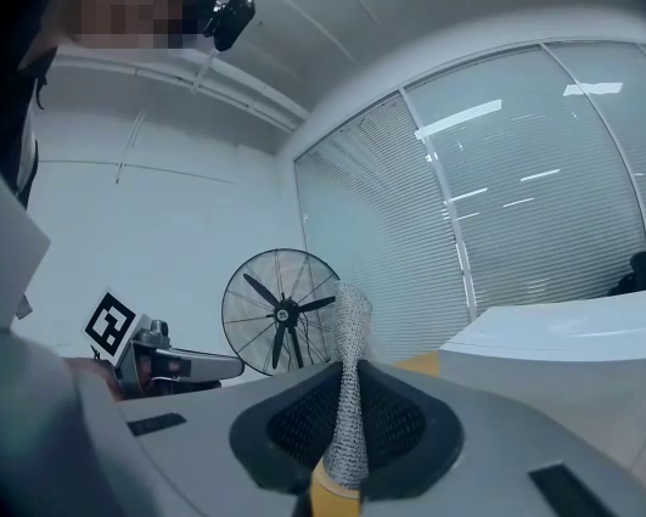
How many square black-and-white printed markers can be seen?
One
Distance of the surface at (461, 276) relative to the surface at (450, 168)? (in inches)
22.5
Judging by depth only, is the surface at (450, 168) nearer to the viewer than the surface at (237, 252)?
Yes.
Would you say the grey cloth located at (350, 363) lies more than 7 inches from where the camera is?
No.
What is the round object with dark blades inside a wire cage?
A fan
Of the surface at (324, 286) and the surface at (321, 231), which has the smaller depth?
surface at (324, 286)
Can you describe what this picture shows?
A gripper with black jaws holds a grey textured item in a white-walled room with large windows covered by blinds, with a person partly visible at the left.
